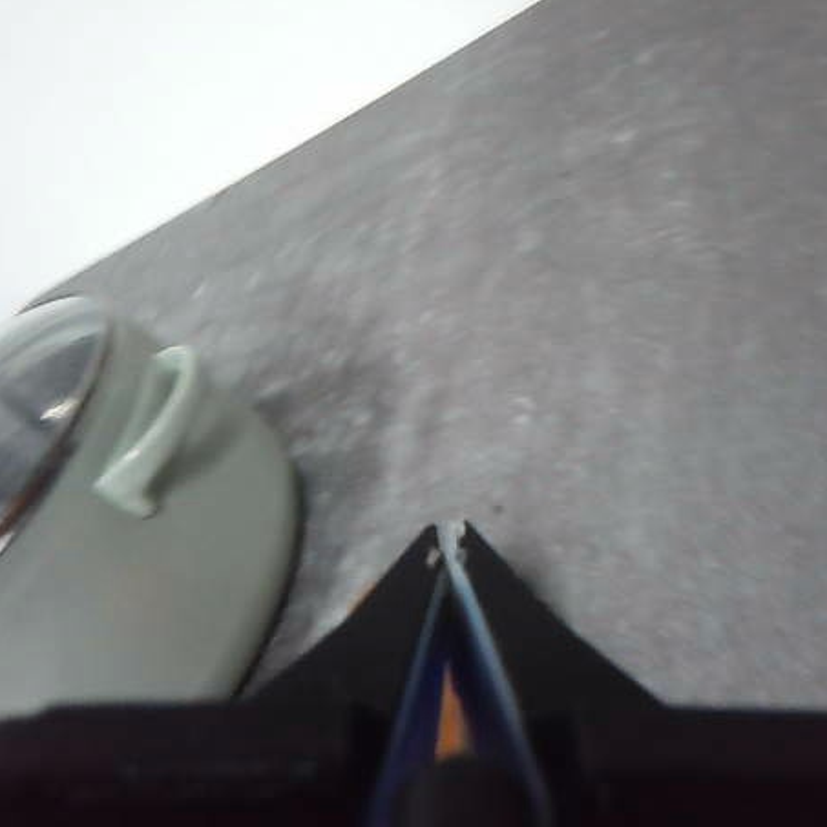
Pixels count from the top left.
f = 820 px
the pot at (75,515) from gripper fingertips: 22.1 cm
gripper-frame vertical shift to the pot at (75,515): down: 8.2 cm
